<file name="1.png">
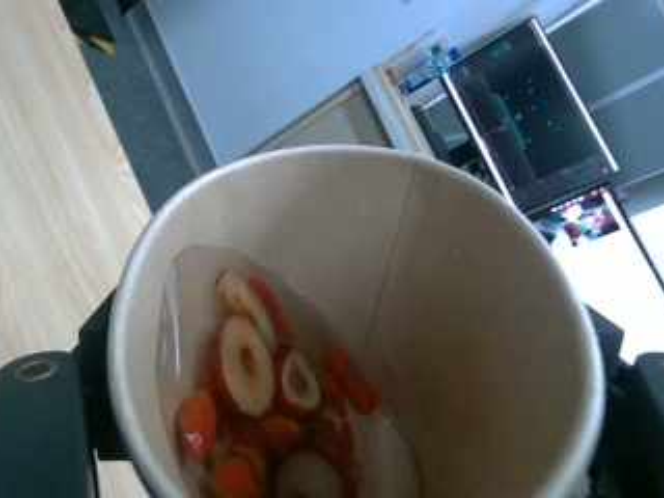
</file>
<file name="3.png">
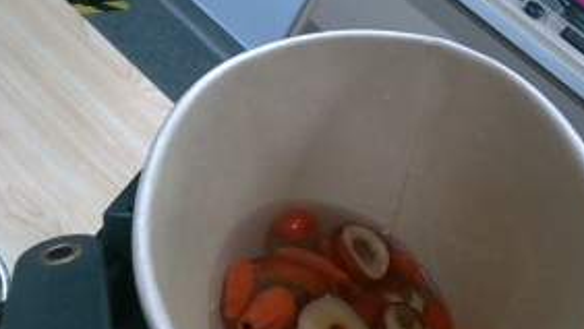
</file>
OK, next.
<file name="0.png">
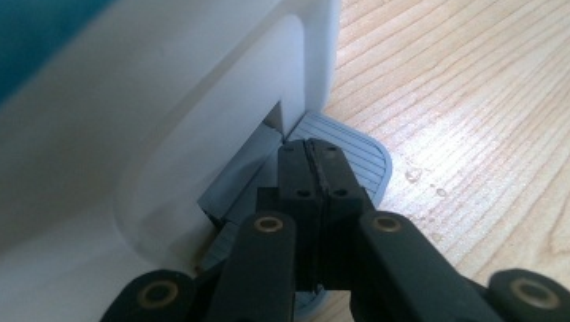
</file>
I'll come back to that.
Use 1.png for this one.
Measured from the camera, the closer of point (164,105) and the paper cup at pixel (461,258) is the paper cup at pixel (461,258).
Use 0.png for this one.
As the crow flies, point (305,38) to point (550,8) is 13.4cm.
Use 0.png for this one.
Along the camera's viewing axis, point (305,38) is 10.0cm out.
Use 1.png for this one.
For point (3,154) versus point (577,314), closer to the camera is point (577,314).
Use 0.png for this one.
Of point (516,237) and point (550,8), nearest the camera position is point (516,237).
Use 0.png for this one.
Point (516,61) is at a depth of 14.6cm.
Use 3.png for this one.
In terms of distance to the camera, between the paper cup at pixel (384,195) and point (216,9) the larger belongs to point (216,9).
